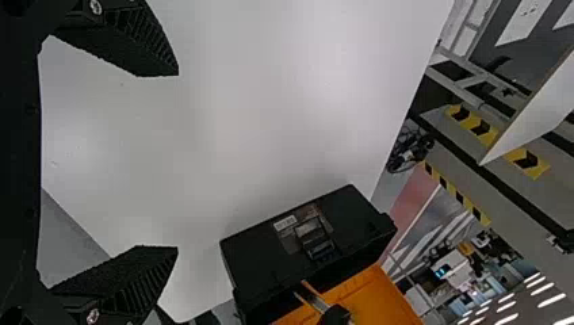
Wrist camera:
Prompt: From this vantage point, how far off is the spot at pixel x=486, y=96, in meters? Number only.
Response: 2.08

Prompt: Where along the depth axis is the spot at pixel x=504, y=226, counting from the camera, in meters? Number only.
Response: 2.31

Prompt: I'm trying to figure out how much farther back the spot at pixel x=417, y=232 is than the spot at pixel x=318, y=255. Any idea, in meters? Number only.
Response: 4.27

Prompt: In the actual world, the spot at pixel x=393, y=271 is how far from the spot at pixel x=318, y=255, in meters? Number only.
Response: 6.32

